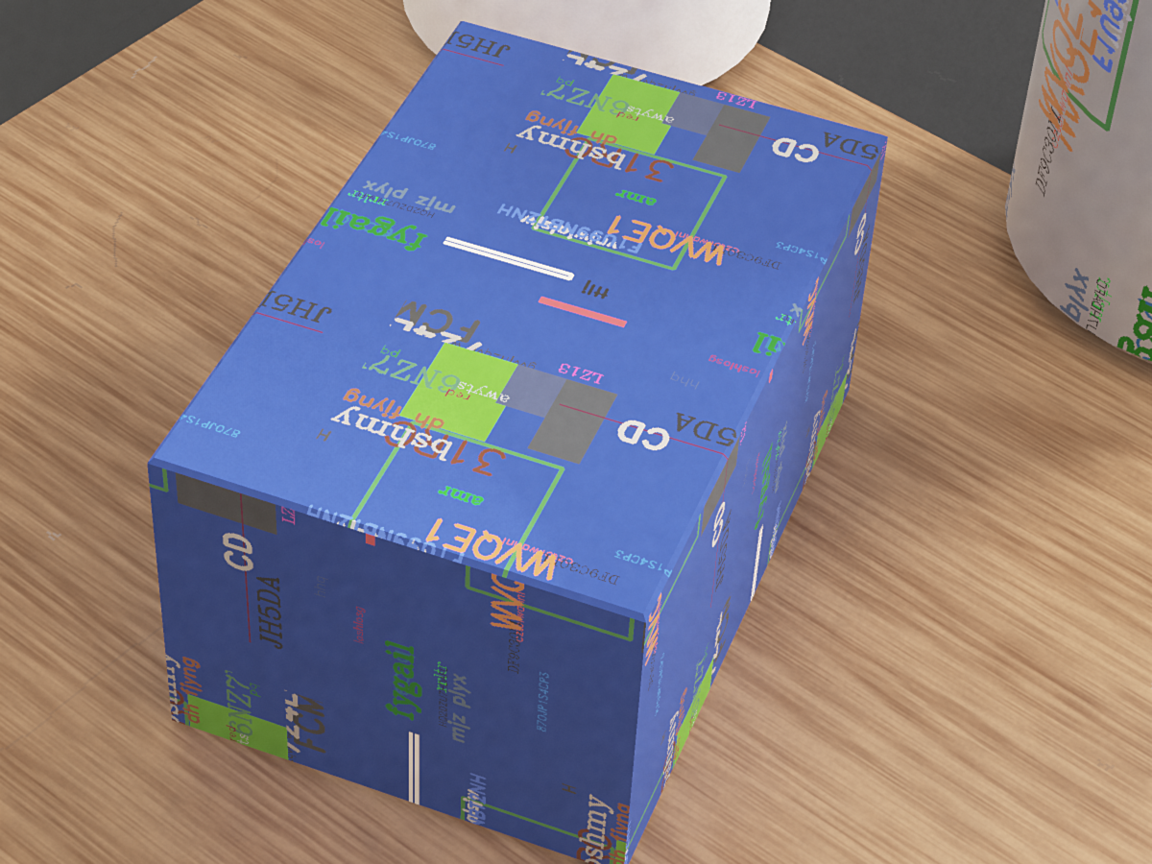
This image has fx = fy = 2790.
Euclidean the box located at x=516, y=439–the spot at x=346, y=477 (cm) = 3
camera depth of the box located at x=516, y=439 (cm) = 42
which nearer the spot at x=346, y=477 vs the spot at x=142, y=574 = spot at x=346, y=477
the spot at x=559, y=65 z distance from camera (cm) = 49
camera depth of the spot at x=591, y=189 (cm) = 46
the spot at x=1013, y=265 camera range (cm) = 55
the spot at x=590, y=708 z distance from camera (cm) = 42
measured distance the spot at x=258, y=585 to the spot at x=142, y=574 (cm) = 6
